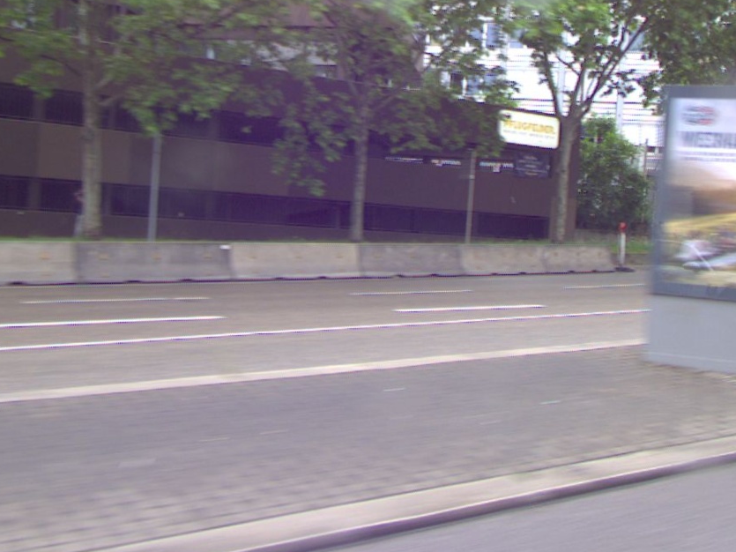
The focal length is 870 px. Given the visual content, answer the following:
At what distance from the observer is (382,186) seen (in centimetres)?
3273

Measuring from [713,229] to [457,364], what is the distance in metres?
2.94

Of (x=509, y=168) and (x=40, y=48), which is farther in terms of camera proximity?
(x=509, y=168)

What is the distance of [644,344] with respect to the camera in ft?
28.2

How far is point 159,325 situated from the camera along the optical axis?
10.1 m

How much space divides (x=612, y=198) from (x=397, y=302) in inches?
1295

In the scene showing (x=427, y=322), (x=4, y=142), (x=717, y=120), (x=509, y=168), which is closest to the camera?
(x=717, y=120)

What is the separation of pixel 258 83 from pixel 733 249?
23259mm

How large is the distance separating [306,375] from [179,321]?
4244mm

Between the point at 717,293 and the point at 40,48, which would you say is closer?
the point at 717,293

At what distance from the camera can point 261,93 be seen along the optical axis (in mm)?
24024

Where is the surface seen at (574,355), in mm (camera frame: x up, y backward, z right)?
(-705, -8235, 1909)

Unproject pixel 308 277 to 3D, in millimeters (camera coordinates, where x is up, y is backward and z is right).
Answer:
(-14, -18733, -1308)

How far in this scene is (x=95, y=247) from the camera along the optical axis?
56.9 feet

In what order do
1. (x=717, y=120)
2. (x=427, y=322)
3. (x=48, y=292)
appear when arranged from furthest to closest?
(x=48, y=292), (x=427, y=322), (x=717, y=120)

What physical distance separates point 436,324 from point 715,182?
146 inches

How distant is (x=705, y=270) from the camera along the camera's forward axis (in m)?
8.43

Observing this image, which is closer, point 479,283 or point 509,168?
point 479,283

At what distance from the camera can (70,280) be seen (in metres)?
16.5

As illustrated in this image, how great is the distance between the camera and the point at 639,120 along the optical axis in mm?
58064

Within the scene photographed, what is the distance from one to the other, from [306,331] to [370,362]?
2.78 metres

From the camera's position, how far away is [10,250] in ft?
53.8

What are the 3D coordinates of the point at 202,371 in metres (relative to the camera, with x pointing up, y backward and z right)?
(-0.70, -6.59, -1.26)
